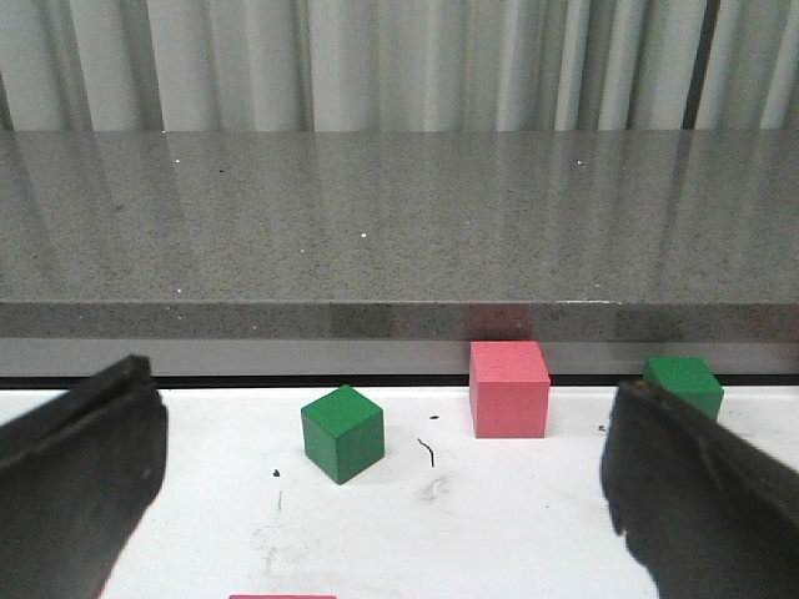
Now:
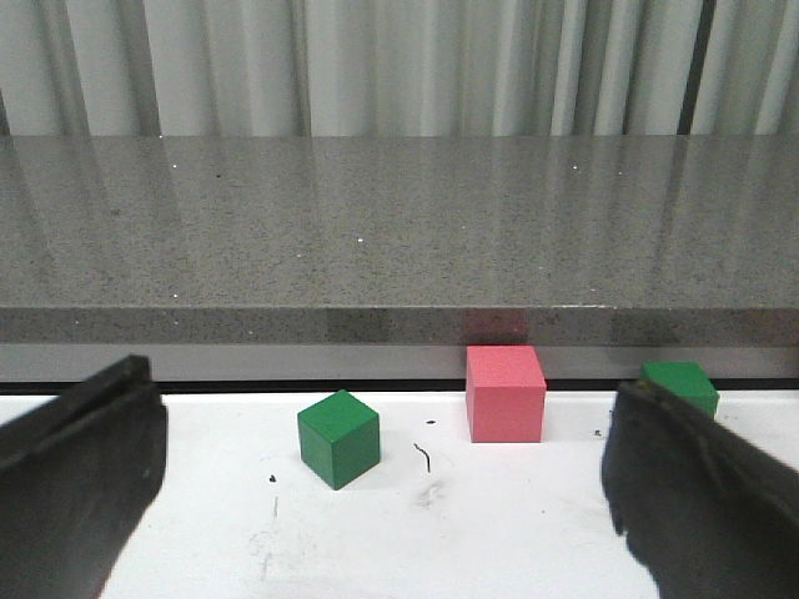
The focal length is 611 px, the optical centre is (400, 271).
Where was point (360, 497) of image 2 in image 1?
[363, 491]
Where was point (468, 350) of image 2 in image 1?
[472, 345]
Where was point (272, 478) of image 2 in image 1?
[276, 473]
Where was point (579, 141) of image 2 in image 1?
[583, 136]
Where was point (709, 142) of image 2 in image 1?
[713, 137]
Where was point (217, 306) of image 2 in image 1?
[221, 301]
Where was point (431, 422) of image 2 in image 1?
[435, 417]
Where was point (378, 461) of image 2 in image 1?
[382, 455]
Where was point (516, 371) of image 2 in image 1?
[520, 366]
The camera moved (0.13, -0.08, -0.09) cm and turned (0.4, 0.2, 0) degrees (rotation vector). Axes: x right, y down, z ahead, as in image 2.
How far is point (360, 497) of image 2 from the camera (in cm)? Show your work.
In image 1: (363, 491)
Lens distortion: small
With the camera's turn undone = (363, 491) rotated by (-0.4, -0.2, 0) degrees = (361, 496)
Parallax in x = 361 - 360 = 1 px, too small to triangulate
Estimated depth ≈ 47.5 cm
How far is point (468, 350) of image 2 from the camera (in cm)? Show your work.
In image 1: (472, 345)
Lens distortion: small
With the camera's turn undone = (472, 345) rotated by (-0.4, -0.2, 0) degrees = (470, 349)
Parallax in x = 470 - 468 = 2 px, too small to triangulate
Estimated depth ≈ 54.7 cm
